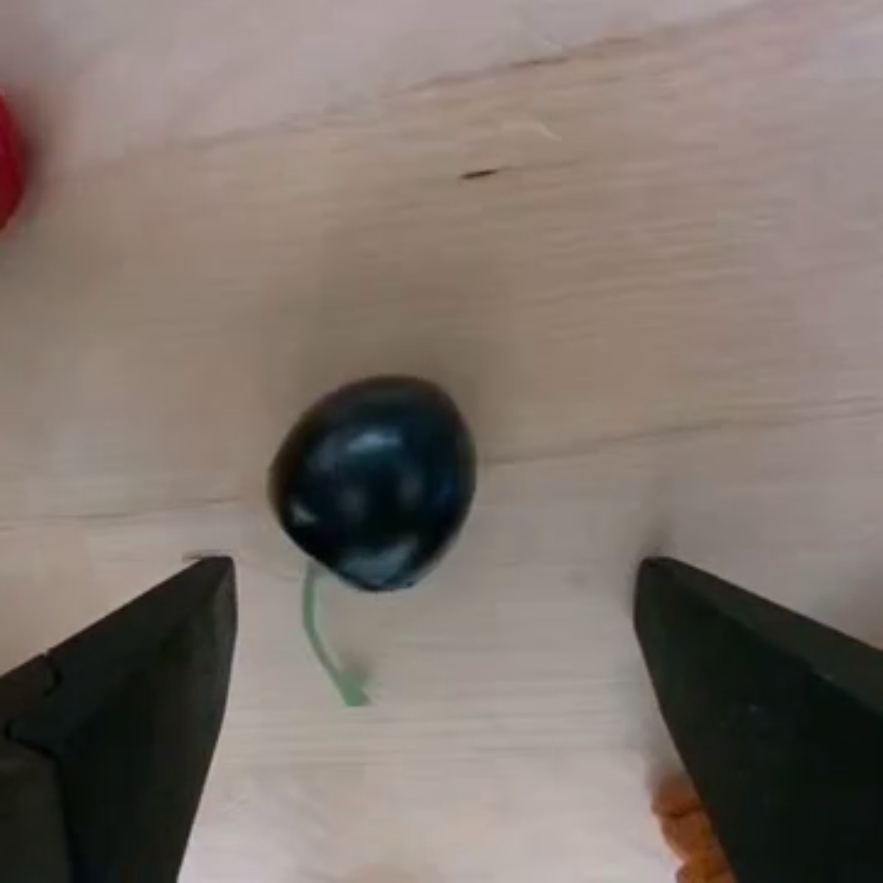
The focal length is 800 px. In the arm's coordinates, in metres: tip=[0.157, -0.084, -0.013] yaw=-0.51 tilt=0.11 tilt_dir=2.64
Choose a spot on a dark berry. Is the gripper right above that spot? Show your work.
Dark berry: at (376, 481)
Spot straight below the gripper: (420, 568)
Offset right in the image ~ -0.005 m
Offset up in the image ~ 0.020 m
Image right, in the arm's axes = (cos(yaw), sin(yaw)) = (cos(-0.51), sin(-0.51)) = (0.873, -0.488)
Image up, in the arm's axes = (-sin(yaw), cos(yaw)) = (0.488, 0.873)
Move = offset right * image right + offset up * image up = -0.005 * (0.873, -0.488) + 0.020 * (0.488, 0.873) = (0.005, 0.020) m
Goal = tip + move = (0.157, -0.084) + (0.005, 0.020) = (0.162, -0.064) m
Length of the move = sqrt(0.005**2 + 0.020**2) = 0.021 m
Lined up (within 0.02 m)? 0.021 >= 0.02, so no
